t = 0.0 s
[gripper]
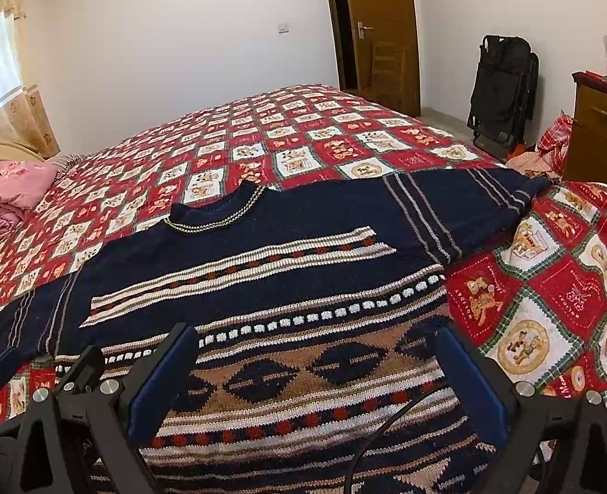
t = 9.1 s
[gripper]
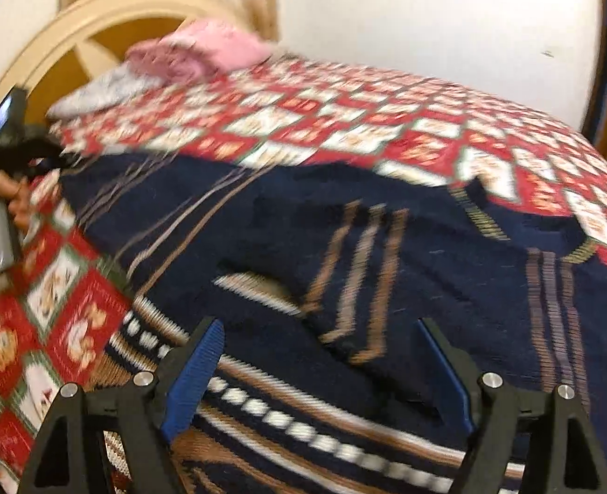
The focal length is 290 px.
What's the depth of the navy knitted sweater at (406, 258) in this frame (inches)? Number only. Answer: 7.2
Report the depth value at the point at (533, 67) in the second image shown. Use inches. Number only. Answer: 49.9
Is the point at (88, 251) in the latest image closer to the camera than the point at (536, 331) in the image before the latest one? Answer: no
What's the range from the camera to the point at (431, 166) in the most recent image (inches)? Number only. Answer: 12.5
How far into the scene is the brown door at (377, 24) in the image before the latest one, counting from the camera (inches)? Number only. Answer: 72.0
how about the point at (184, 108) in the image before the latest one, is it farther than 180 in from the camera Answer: no
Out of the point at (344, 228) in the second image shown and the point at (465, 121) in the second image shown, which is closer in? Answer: point at (344, 228) in the second image shown
